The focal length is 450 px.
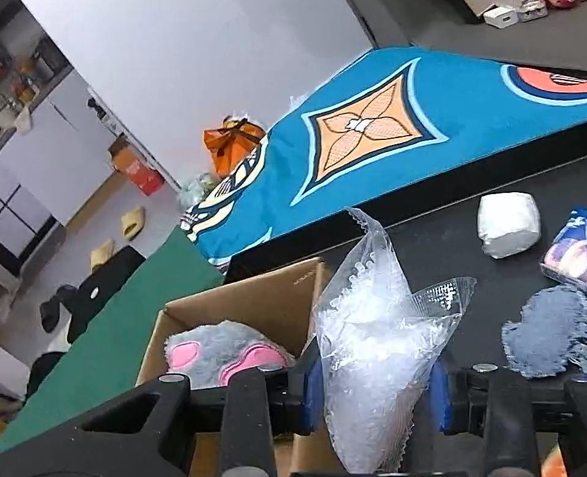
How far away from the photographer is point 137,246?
1.915 metres

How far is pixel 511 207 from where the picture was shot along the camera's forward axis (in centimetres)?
29.1

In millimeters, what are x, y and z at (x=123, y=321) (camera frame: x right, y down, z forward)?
(-245, 115, 608)

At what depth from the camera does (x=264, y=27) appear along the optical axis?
1494 millimetres

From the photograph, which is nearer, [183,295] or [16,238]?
[183,295]

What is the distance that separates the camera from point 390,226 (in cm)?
39.8

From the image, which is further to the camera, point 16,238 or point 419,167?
point 16,238

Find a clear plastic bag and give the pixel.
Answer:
(374, 355)

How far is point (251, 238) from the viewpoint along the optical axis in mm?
538

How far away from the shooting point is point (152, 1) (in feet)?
4.290

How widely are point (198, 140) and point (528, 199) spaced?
1.410m

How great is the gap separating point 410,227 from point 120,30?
52.44 inches

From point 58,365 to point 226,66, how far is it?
46.07 inches

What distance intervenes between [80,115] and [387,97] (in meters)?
2.388

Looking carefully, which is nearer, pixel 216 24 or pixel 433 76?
pixel 433 76

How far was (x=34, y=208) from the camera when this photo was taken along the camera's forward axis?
2.951 meters

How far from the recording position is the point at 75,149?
97.99 inches

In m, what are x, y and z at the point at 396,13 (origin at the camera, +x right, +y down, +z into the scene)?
(0.156, -0.370, 0.666)
